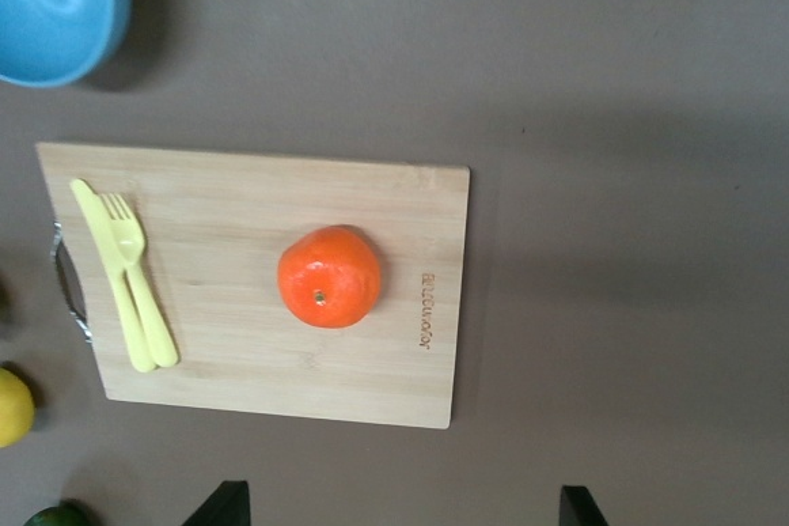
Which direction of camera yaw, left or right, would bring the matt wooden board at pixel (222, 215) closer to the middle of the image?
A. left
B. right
A.
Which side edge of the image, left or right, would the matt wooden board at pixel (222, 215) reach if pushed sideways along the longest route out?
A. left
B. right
B.
